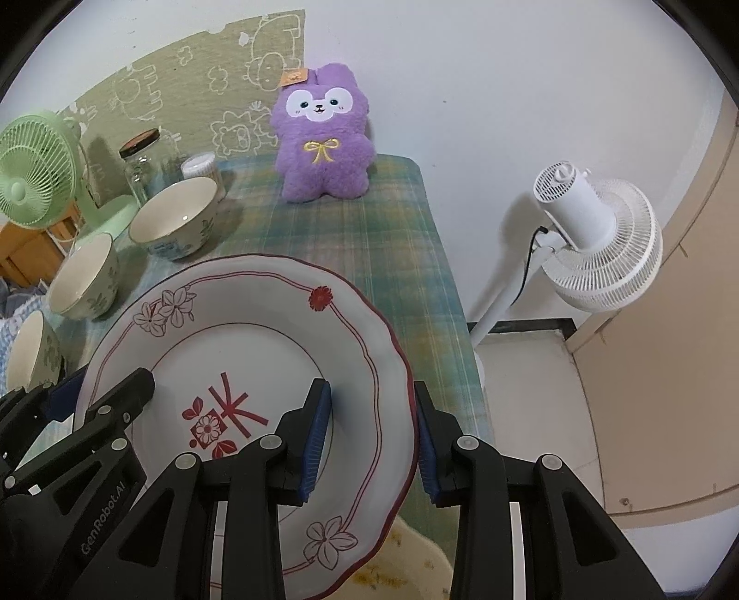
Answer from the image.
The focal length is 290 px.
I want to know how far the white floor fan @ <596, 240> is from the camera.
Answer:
367 mm
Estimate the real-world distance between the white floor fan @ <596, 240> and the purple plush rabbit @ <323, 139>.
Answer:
468 mm
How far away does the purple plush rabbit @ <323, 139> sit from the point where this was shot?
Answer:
308 mm
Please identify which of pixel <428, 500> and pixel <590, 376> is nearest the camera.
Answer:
pixel <428, 500>
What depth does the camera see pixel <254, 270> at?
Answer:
146 mm
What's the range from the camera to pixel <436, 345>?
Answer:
252 mm
